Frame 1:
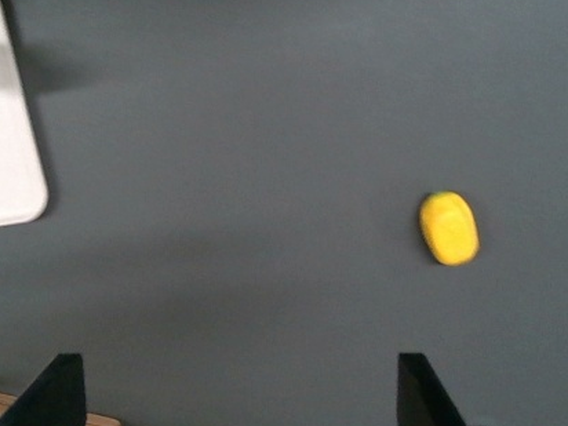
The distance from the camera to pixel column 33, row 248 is 59.8 centimeters.
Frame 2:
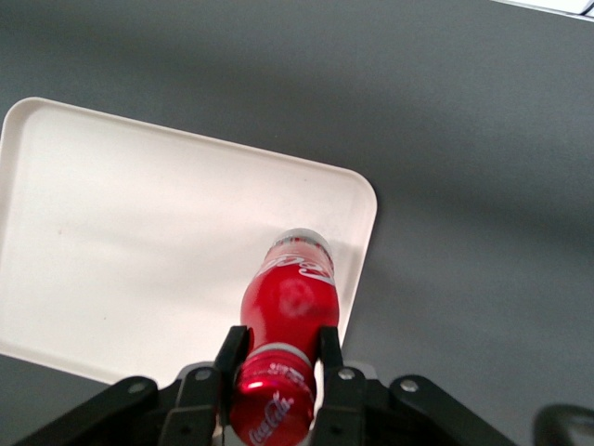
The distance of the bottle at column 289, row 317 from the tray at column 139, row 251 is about 26.7 centimeters.
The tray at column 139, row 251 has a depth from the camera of 35.8 centimeters.
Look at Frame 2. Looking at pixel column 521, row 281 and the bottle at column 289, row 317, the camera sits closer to the bottle at column 289, row 317.
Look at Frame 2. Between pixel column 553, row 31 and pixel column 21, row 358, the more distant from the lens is pixel column 21, row 358.
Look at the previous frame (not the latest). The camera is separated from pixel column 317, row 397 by 64.4 centimeters.
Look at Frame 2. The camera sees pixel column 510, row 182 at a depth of 33.4 centimeters.
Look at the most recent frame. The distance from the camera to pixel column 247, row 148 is 34.2 centimeters.
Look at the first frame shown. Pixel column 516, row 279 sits 60.6 centimeters from the camera.
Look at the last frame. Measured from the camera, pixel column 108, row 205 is 35.7 centimeters away.
